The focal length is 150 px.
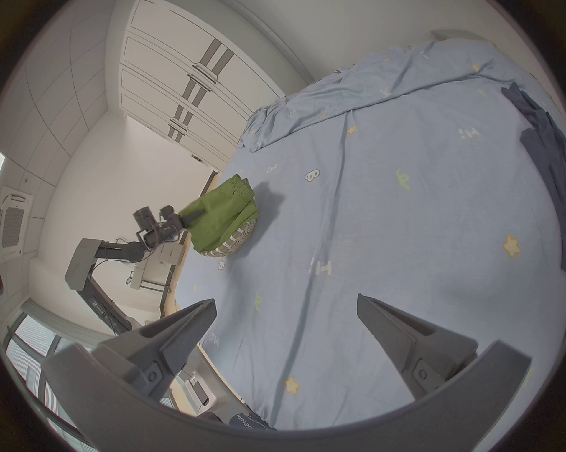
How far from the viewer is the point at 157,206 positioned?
243.1cm

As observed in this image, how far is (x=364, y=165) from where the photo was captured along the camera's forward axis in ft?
1.002

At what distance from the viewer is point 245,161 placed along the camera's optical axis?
2.714ft

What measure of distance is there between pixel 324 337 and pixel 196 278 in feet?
2.041

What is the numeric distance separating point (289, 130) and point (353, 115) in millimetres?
286

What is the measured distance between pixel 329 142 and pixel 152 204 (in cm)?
327.2

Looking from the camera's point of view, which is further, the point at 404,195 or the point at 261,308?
the point at 261,308

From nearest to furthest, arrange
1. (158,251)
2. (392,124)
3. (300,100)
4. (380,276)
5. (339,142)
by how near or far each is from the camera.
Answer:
(380,276) → (392,124) → (339,142) → (300,100) → (158,251)

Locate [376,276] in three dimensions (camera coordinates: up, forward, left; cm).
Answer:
(-8.0, 21.0, -14.8)

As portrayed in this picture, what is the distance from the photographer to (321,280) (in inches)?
10.60

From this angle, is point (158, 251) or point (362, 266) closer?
point (362, 266)

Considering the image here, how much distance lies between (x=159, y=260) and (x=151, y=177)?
1.619m

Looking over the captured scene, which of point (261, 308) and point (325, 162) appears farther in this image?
point (325, 162)

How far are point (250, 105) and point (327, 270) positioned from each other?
1.351m

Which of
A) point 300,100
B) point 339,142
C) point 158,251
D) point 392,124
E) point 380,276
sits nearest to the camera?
point 380,276

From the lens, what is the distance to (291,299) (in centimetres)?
29.2

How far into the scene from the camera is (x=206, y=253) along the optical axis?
0.432 meters

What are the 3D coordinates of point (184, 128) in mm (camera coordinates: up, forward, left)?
(1124, 1374, 1123)

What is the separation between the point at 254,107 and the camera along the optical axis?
1042 mm

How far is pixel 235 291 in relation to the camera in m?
0.414

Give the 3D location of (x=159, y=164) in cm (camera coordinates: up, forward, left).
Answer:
(119.7, 235.5, 239.7)

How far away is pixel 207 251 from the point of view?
0.430 meters

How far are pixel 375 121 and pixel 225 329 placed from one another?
0.722m
